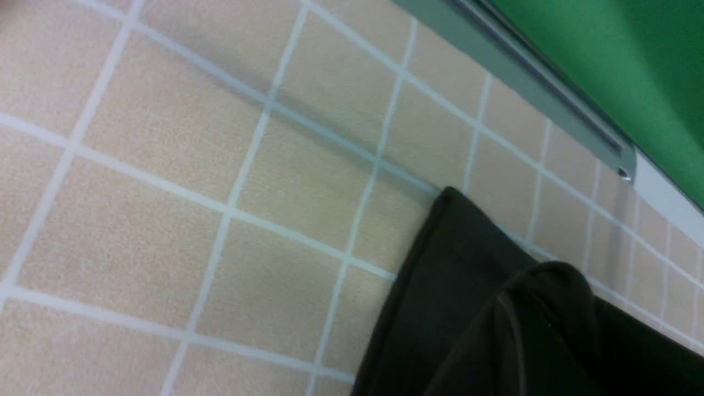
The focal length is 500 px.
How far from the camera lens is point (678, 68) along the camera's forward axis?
22.8cm

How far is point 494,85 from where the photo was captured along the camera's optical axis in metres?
0.220

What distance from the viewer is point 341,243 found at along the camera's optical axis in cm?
17.1

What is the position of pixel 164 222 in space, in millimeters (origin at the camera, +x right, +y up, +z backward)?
(-52, -5, -138)

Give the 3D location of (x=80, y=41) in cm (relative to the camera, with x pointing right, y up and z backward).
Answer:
(-7.1, 4.2, -12.9)

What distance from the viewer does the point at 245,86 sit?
0.154m

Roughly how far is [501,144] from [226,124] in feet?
0.415

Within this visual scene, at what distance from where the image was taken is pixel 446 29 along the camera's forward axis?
0.672ft

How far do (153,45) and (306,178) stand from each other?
0.059 m

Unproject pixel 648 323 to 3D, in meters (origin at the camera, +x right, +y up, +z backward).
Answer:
(0.170, -0.069, -0.289)

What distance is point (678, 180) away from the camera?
311 mm

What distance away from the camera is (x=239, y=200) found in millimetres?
151

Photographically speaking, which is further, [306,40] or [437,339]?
[437,339]

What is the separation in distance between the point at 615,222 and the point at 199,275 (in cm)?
22.7

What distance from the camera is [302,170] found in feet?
0.537

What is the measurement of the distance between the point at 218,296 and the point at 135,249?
0.027 m

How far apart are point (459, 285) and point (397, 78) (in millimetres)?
85

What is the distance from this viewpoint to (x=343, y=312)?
0.170m

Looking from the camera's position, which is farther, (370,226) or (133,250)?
(370,226)

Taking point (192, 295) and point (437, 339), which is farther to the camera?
point (437, 339)

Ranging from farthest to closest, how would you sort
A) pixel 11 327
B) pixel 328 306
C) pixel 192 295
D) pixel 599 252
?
pixel 599 252 → pixel 328 306 → pixel 192 295 → pixel 11 327

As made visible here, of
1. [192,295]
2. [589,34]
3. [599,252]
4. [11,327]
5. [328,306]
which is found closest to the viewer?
[11,327]

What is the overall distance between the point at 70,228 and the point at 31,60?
4.2cm
